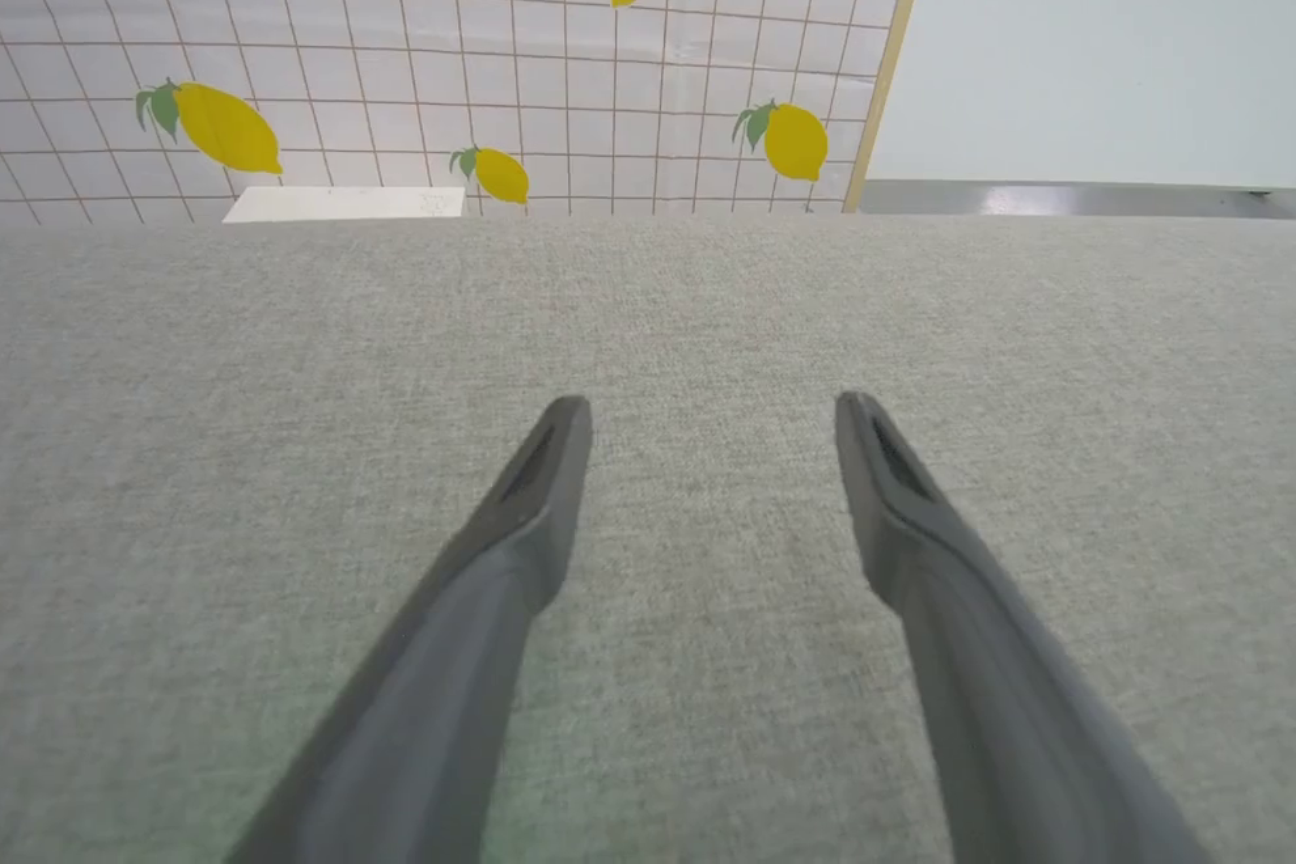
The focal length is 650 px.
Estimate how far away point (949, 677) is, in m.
0.076
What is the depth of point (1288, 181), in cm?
121.8
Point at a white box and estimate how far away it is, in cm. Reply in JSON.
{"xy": [344, 202], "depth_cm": 67.2}
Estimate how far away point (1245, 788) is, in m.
0.098
